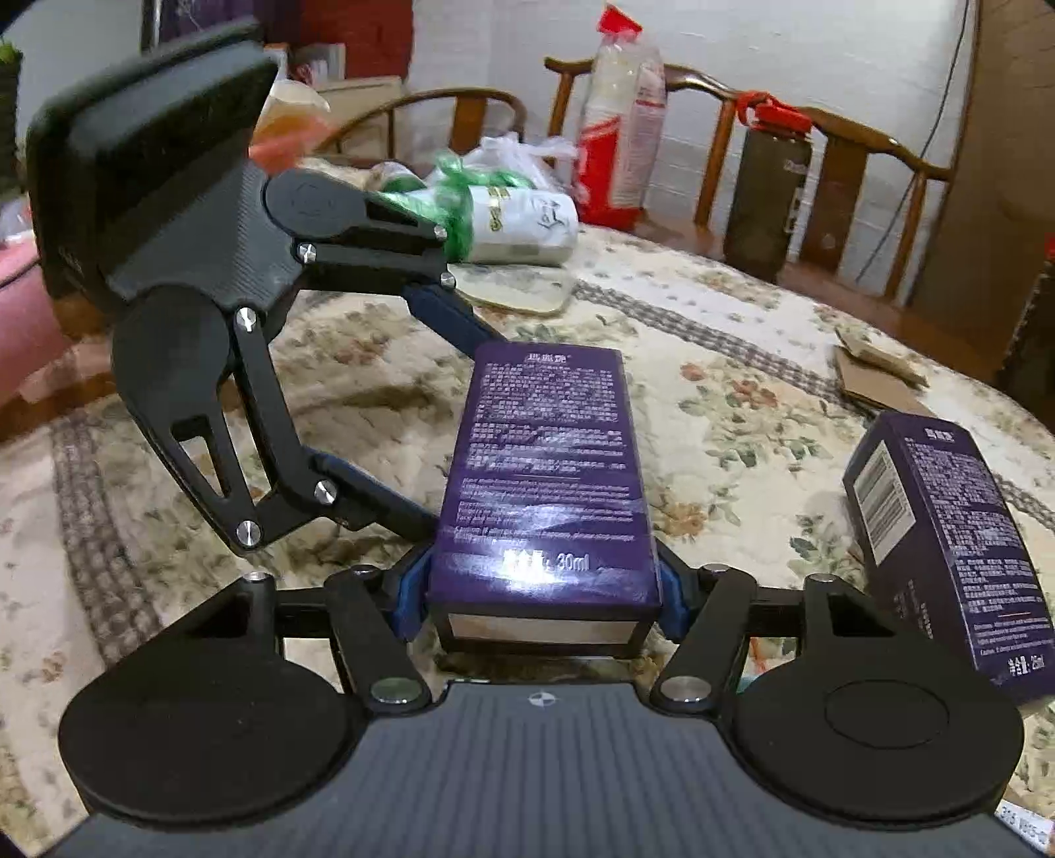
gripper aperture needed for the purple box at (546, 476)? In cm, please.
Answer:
5.2 cm
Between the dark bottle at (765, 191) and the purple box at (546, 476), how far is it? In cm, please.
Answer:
39.1 cm
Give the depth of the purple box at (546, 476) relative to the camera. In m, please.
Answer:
0.132 m
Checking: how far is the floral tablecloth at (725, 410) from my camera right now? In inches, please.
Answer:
9.5 in
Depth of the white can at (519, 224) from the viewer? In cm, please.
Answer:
32.9 cm
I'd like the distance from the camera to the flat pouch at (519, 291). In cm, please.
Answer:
31.7 cm
